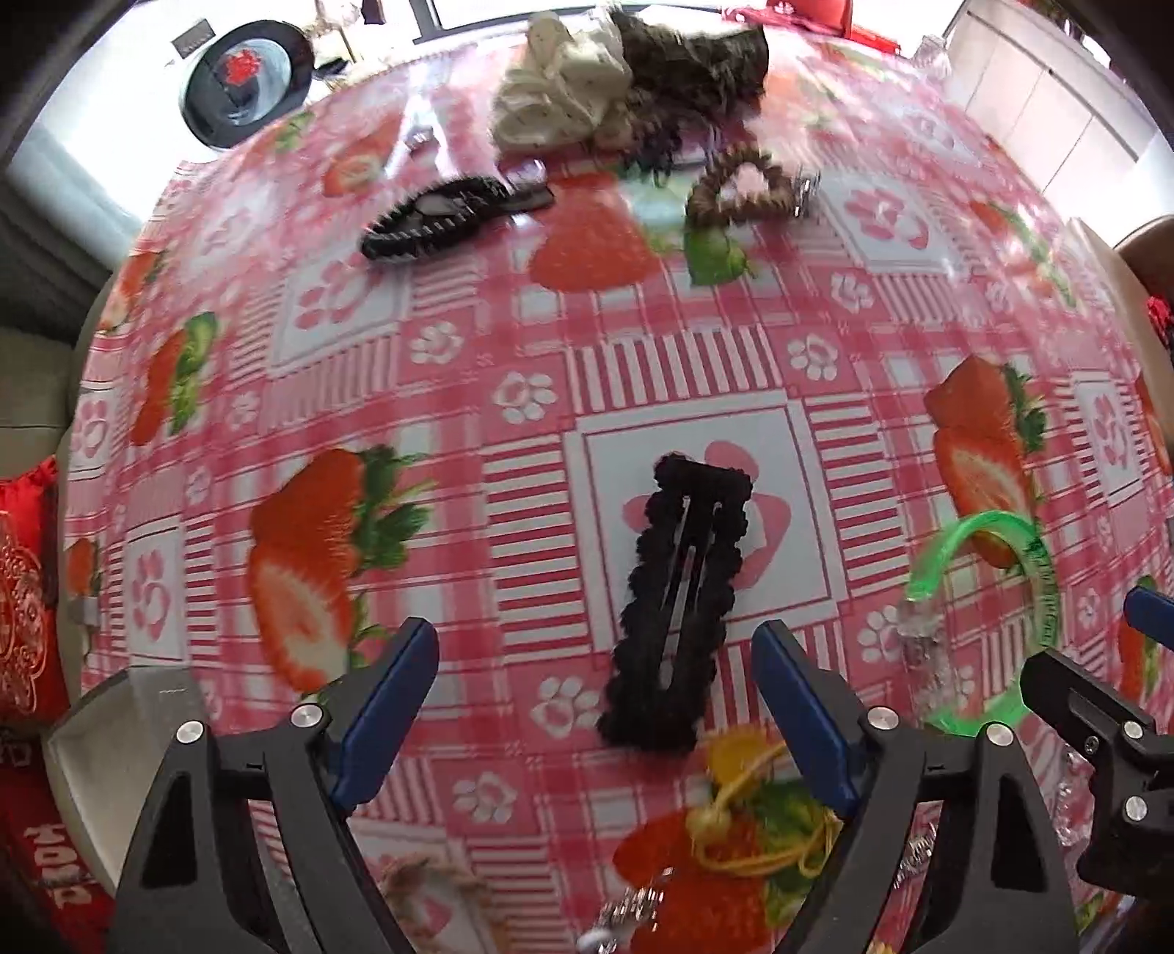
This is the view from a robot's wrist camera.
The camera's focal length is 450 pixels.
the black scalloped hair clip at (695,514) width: 0.026 m
